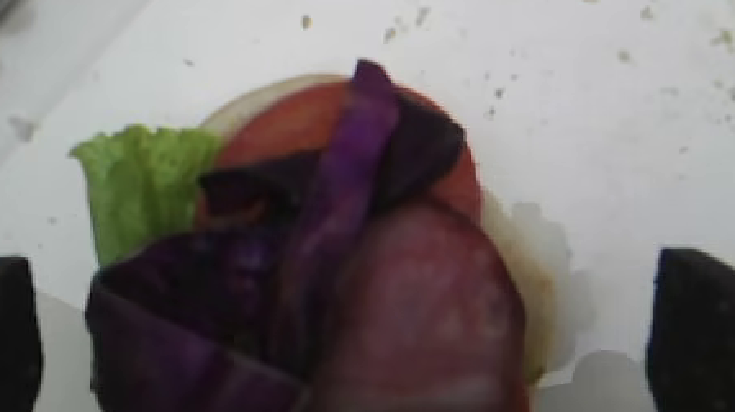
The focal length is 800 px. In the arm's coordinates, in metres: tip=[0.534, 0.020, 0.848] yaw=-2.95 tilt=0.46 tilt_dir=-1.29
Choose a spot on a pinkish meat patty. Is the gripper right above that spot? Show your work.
Pinkish meat patty: at (413, 383)
Going straight down, the gripper lands at: (351, 289)
Error right in the picture ≈ 0.011 m
Error up in the picture ≈ -0.015 m
Picture right, in the arm's axes = (cos(yaw), sin(yaw)) = (cos(-2.95), sin(-2.95)) = (-0.982, -0.190)
Picture up, in the arm's axes = (-sin(yaw), cos(yaw)) = (0.190, -0.982)
Move = error right × picture right + error up × picture up = 0.011 × (-0.982, -0.190) + (-0.015) × (0.190, -0.982) = (-0.014, 0.013) m
Goal = tip + move = (0.534, 0.020) + (-0.014, 0.013) = (0.520, 0.033) m
Length of the move = √((-0.014)² + 0.013²) = 0.019 m
Lined up (within 0.02 m)? 0.019 < 0.02, so yes
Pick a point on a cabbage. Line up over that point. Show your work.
Cabbage: at (259, 293)
Going straight down, the gripper lands at: (351, 289)
Error right in the picture ≈ -0.015 m
Error up in the picture ≈ 0.001 m
Picture right, in the arm's axes = (cos(yaw), sin(yaw)) = (cos(-2.95), sin(-2.95)) = (-0.982, -0.190)
Picture up, in the arm's axes = (-sin(yaw), cos(yaw)) = (0.190, -0.982)
Move = error right × picture right + error up × picture up = -0.015 × (-0.982, -0.190) + 0.001 × (0.190, -0.982) = (0.015, 0.002) m
Goal = tip + move = (0.534, 0.020) + (0.015, 0.002) = (0.549, 0.022) m
Length of the move = √(0.015² + 0.002²) = 0.015 m
Lined up already (within 0.02 m)? 0.015 < 0.02, so yes
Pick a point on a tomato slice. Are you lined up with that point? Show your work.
Tomato slice: at (446, 187)
Going straight down, the gripper lands at: (351, 289)
Error right in the picture ≈ 0.019 m
Error up in the picture ≈ 0.019 m
Picture right, in the arm's axes = (cos(yaw), sin(yaw)) = (cos(-2.95), sin(-2.95)) = (-0.982, -0.190)
Picture up, in the arm's axes = (-sin(yaw), cos(yaw)) = (0.190, -0.982)
Move = error right × picture right + error up × picture up = 0.019 × (-0.982, -0.190) + 0.019 × (0.190, -0.982) = (-0.015, -0.022) m
Goal = tip + move = (0.534, 0.020) + (-0.015, -0.022) = (0.519, -0.002) m
Length of the move = √((-0.015)² + (-0.022)²) = 0.027 m
Lined up (within 0.02 m)? 0.027 ≥ 0.02, so no
